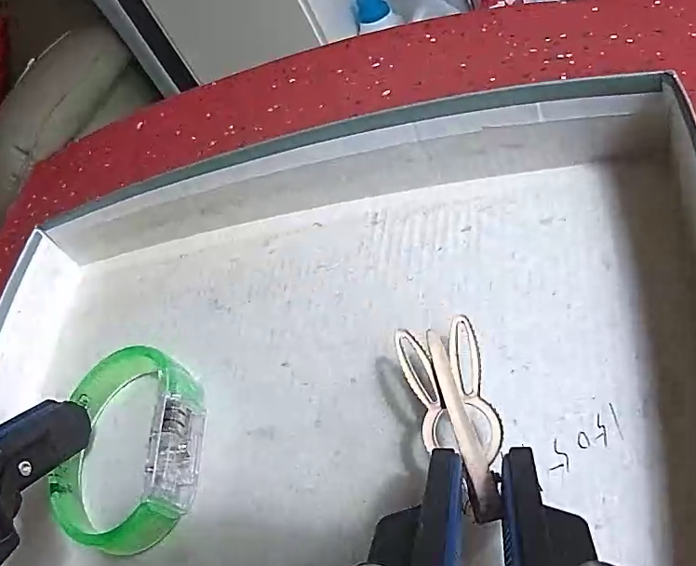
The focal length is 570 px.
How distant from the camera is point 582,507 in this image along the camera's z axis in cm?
12.1

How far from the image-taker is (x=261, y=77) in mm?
326

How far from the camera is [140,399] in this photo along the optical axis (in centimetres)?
20.7

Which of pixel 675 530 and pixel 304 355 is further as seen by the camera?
pixel 304 355

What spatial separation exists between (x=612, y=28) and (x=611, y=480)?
0.21 m

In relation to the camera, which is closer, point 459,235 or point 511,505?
point 511,505

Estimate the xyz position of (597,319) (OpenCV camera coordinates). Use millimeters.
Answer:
(68, 10, 147)

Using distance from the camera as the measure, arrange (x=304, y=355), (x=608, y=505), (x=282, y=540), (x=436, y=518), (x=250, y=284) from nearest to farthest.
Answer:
(x=436, y=518) < (x=608, y=505) < (x=282, y=540) < (x=304, y=355) < (x=250, y=284)

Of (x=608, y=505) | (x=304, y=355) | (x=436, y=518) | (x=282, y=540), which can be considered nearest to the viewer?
(x=436, y=518)

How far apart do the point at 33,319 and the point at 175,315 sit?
3.79 inches

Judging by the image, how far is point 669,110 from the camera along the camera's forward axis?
152mm

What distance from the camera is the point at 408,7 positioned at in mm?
1021

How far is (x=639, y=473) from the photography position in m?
0.12

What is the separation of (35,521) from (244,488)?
116mm

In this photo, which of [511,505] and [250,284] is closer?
[511,505]

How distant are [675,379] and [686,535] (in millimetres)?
41

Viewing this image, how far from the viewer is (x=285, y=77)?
31.2 centimetres

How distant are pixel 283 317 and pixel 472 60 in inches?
5.87

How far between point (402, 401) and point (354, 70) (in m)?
0.19

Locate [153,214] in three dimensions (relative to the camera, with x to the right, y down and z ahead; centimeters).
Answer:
(-8.7, -3.1, 24.5)

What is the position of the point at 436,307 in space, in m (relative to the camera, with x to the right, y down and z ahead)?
(0.027, 0.008, 0.173)

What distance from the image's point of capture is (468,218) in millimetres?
188

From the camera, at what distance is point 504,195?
0.615 ft
